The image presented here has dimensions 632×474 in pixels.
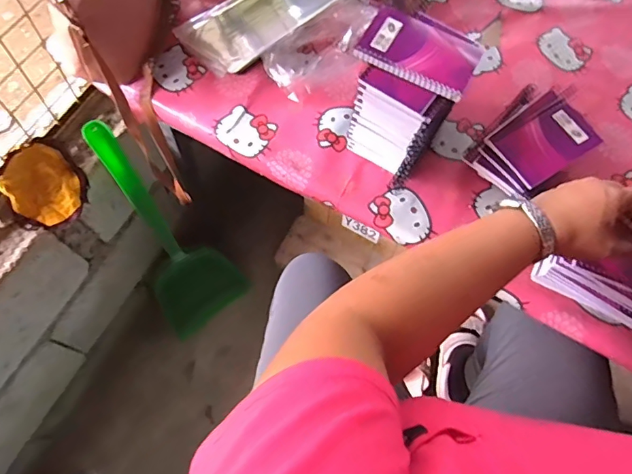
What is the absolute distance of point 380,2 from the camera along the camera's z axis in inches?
28.10

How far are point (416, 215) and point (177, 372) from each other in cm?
84.6

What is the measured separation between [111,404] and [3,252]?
58.7 centimetres

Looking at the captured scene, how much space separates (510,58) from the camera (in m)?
0.730

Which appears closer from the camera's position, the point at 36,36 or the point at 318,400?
the point at 318,400

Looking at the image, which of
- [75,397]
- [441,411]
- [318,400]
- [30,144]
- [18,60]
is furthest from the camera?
[75,397]

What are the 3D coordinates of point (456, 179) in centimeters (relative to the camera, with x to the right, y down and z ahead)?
(19.3, -8.0, 65.1)

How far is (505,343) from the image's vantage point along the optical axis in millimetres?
646

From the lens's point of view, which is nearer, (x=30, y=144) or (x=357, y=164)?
(x=357, y=164)

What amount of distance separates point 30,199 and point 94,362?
1.800ft

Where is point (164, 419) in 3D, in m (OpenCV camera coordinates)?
(-0.354, 0.426, 1.141)

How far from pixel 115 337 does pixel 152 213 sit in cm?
49.1

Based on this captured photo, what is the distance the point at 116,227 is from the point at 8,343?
27.9 centimetres

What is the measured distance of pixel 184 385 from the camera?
1.198m

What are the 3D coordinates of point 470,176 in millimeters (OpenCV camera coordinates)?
(211, -83, 647)

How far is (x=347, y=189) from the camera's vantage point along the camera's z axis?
63.6cm

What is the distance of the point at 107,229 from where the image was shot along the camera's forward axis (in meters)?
0.980

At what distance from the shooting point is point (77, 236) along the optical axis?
0.923 meters

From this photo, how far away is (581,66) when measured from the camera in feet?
2.368

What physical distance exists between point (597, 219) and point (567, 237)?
33mm

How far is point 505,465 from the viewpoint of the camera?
239mm

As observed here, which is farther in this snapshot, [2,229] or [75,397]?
[75,397]

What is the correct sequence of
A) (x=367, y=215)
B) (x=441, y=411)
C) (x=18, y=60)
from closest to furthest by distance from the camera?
1. (x=441, y=411)
2. (x=367, y=215)
3. (x=18, y=60)
